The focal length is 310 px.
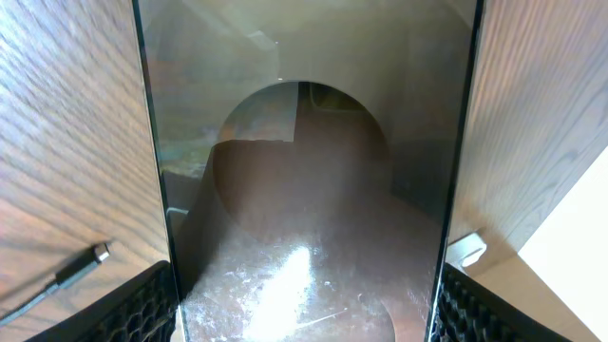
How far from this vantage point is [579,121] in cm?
33.2

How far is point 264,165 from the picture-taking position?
78 mm

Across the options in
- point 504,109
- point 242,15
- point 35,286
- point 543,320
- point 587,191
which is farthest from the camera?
point 543,320

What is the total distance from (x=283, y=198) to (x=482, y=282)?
95.0 centimetres

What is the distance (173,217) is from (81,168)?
0.089m

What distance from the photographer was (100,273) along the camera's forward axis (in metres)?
0.201

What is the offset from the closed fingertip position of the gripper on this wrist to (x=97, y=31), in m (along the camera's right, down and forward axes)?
(-0.070, -0.081, 0.009)

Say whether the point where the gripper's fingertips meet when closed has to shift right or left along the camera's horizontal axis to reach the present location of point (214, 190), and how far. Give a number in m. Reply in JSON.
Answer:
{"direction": "left", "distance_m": 0.023}

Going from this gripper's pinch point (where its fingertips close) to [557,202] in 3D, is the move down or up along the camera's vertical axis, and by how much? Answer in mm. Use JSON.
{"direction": "down", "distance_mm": 27}

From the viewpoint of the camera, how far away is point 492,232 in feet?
1.814

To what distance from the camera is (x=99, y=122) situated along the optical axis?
127mm

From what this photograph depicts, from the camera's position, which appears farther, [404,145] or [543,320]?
[543,320]

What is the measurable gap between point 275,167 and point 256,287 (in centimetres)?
3.7

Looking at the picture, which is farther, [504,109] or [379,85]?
[504,109]

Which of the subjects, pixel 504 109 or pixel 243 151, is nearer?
pixel 243 151

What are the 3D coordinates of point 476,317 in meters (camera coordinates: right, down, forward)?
(0.041, 0.036, 0.074)

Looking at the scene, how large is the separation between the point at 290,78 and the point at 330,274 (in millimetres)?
54

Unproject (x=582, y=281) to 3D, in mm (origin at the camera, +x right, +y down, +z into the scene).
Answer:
(594, 237, 658)

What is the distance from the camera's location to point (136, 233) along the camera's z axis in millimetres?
186

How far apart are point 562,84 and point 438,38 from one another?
10.61 inches

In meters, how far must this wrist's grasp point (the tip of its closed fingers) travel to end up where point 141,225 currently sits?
0.131

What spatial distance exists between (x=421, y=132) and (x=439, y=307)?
5.4cm

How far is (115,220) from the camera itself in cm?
17.2

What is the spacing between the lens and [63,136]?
125mm

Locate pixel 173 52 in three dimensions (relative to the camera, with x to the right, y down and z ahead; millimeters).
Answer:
(-30, -27, 70)

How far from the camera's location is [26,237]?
0.157m

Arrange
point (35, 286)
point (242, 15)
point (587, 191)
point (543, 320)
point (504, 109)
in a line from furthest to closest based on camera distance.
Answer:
point (543, 320) > point (587, 191) > point (504, 109) > point (35, 286) > point (242, 15)
